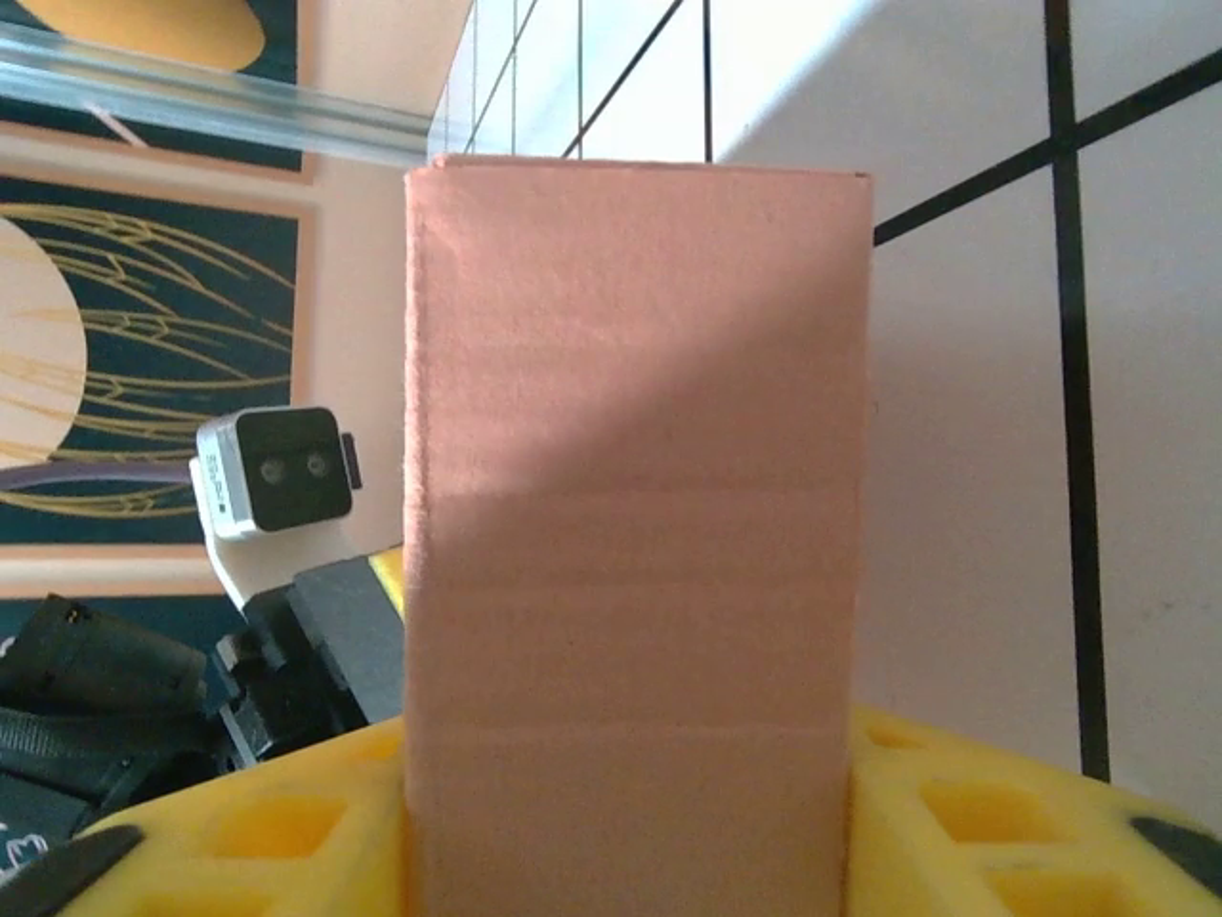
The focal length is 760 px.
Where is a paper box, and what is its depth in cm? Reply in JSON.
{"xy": [638, 335], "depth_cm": 6.7}
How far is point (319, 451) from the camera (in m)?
0.269
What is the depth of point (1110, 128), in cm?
10.0
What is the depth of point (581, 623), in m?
0.069
